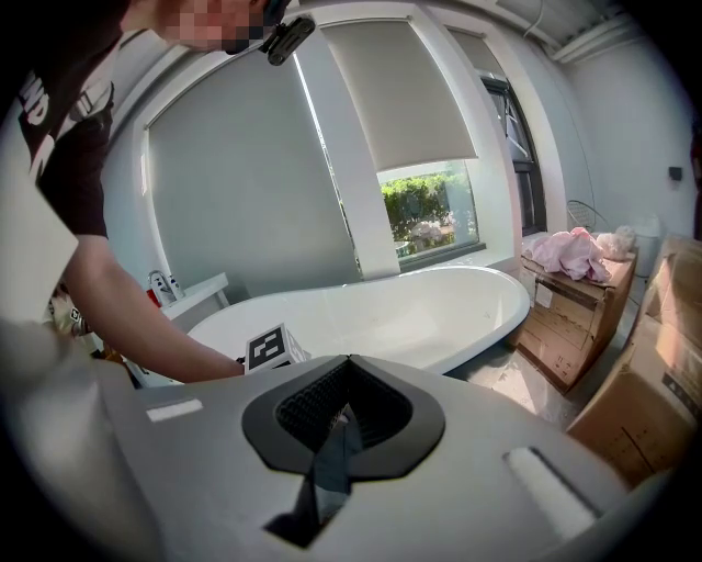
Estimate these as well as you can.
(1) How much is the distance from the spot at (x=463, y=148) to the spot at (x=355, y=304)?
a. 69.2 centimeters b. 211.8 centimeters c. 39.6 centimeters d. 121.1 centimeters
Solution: d. 121.1 centimeters
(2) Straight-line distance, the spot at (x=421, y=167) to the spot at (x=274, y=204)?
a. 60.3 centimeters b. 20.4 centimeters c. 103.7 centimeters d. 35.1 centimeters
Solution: c. 103.7 centimeters
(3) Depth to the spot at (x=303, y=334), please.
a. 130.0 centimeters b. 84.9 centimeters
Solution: b. 84.9 centimeters
